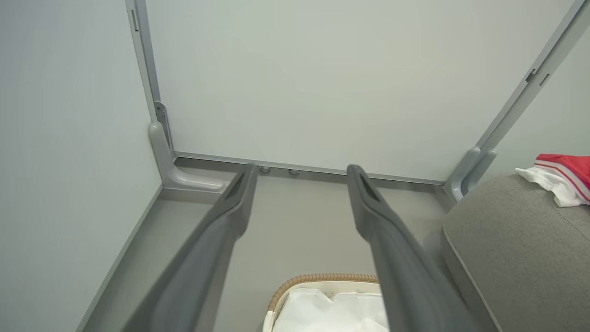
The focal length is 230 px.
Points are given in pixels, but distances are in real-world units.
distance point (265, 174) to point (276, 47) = 41.7 centimeters
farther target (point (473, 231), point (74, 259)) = point (473, 231)
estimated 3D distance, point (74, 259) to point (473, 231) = 73.3 centimeters
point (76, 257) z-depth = 30.4 centimeters
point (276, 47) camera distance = 50.8 centimeters
